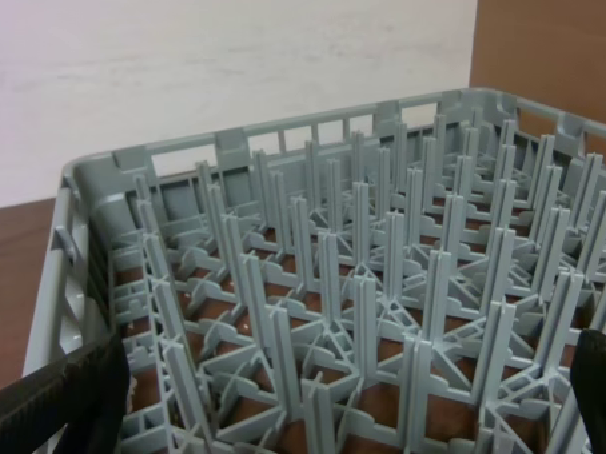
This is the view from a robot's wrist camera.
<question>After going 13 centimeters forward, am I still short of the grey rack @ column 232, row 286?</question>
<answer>Yes</answer>
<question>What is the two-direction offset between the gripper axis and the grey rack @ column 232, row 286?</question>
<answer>0.102 meters left, 0.137 meters down</answer>
